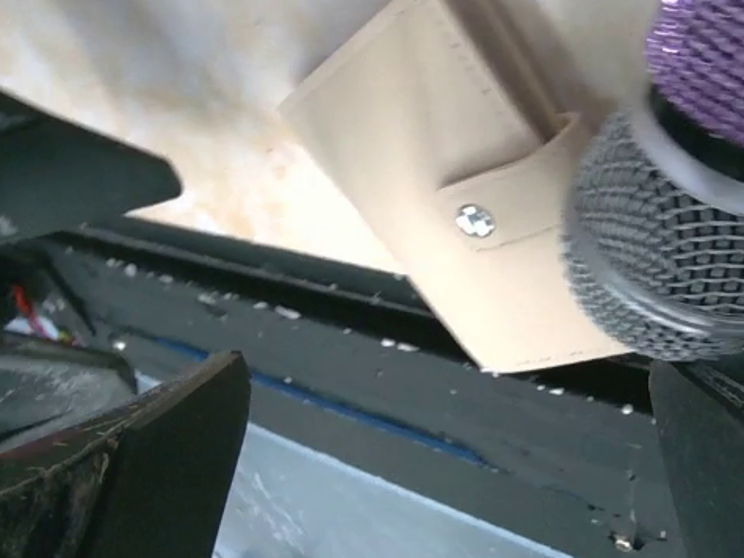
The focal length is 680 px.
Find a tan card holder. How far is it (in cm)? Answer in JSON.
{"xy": [431, 127], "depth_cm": 16.4}
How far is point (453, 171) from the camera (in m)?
0.170
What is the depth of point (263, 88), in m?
0.213
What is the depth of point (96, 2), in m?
0.229
